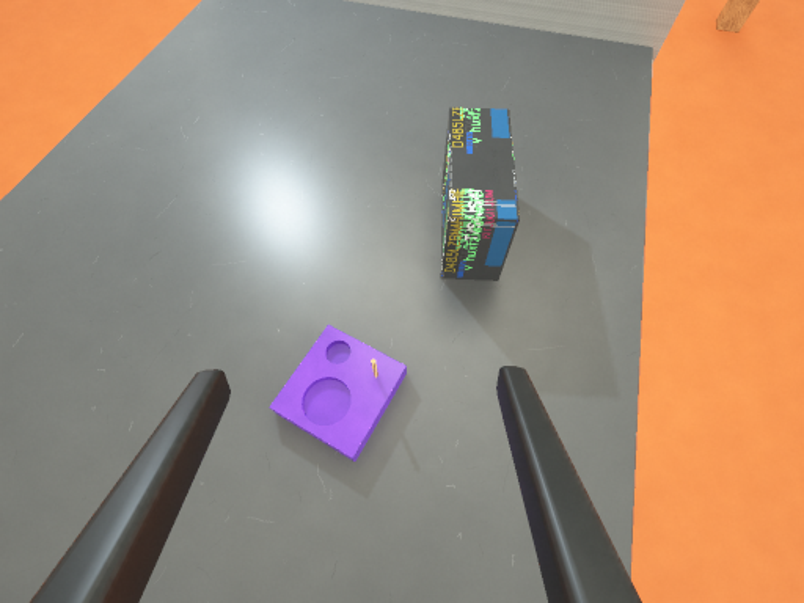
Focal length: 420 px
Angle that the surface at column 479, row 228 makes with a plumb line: 0°
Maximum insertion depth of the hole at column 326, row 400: 0.7 centimetres
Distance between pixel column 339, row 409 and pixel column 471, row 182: 23.3 centimetres
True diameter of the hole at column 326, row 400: 4.3 centimetres
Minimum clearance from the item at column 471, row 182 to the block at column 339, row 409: 10.9 centimetres
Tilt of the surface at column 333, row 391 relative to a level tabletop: 1°
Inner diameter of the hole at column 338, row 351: 2.3 centimetres
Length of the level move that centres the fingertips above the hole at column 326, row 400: 9.4 centimetres
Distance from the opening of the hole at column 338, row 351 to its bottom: 0.8 centimetres
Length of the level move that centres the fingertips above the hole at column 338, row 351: 12.8 centimetres
